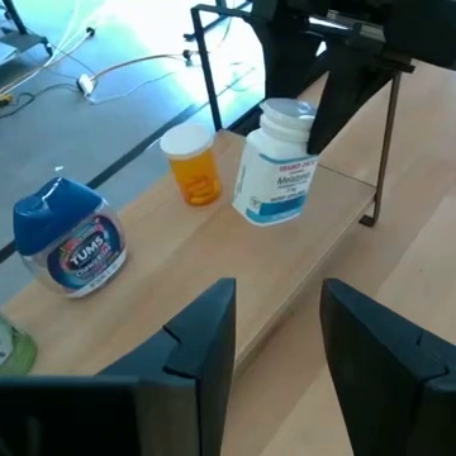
If the camera photo were rotated 360 degrees, which side of the blue bottle @ (70, 241) would the white bottle @ (275, 165) appear on: right or left?
Right.
Splitting the image with a vertical line between the white bottle @ (275, 165) and the blue bottle @ (70, 241), is the blue bottle @ (70, 241) in the right or left part?
Left.
With image rows numbered from the top starting at zero, is the row number of the white bottle @ (275, 165) larger than that of the blue bottle @ (70, 241)?
No.
